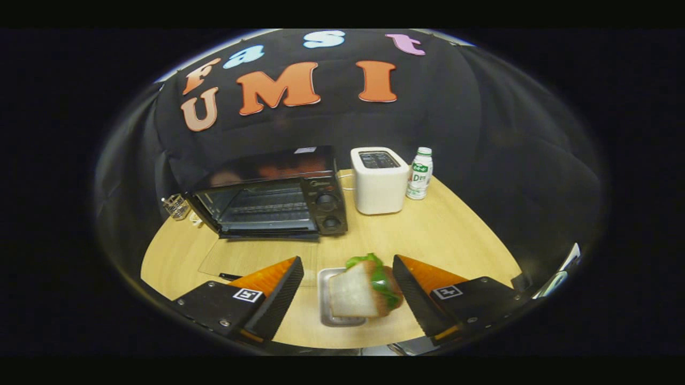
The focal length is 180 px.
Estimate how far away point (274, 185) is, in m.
0.289
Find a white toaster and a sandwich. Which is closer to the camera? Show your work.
White toaster: at (379, 181), depth ~ 37.9 cm
Sandwich: at (364, 291), depth ~ 17.3 cm
Comparison: 17.3 < 37.9
Answer: sandwich
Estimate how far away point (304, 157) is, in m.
0.370
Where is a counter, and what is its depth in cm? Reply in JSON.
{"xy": [444, 230], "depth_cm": 38.1}
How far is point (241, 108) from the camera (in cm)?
58.6
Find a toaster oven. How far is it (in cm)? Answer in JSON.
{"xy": [273, 195], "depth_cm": 51.0}
